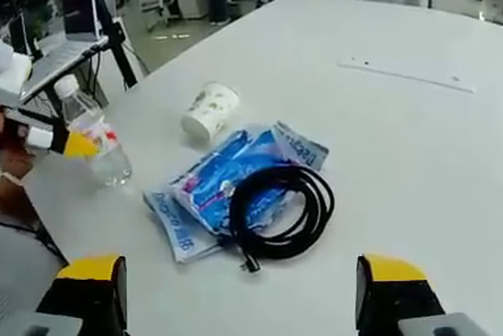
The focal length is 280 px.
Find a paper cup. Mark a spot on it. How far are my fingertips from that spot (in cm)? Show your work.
Where the fingertips would meet: pixel (256, 248), depth ≈ 12.8 cm
Paper cup: pixel (216, 103), depth ≈ 41.0 cm
Ahead = object depth - fingertip depth = 41.0 - 12.8 = 28.2 cm
Right of the fingertips ≈ -3.6 cm
Down from the fingertips ≈ -10.3 cm
Total distance = √(ahead² + right² + down²) = √(28.2² + (-3.6)² + (-10.3)²) = 30.2 cm
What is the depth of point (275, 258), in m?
0.252
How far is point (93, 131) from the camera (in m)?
0.326
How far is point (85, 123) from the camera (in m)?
0.320
